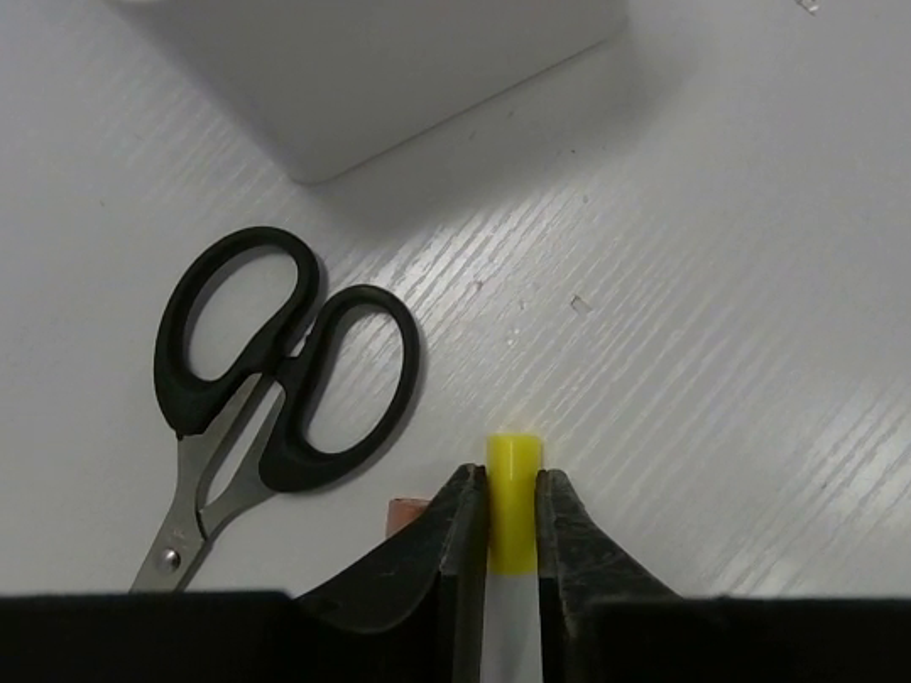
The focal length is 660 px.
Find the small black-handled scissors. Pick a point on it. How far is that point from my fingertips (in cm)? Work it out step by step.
Where the fingertips would meet: at (512, 480), depth ≈ 14.9 cm
Small black-handled scissors: at (205, 411), depth ≈ 14.9 cm
Ahead = object depth - fingertip depth = 14.9 - 14.9 = 0.0 cm
Right of the fingertips ≈ -7.0 cm
Down from the fingertips ≈ -1.6 cm
Distance = √(ahead² + right² + down²) = √(0.0² + (-7.0)² + (-1.6)²) = 7.2 cm
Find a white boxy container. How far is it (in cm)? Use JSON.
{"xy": [333, 76], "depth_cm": 12.1}
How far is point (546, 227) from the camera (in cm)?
15.7
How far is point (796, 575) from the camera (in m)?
0.152
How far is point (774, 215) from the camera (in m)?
0.157
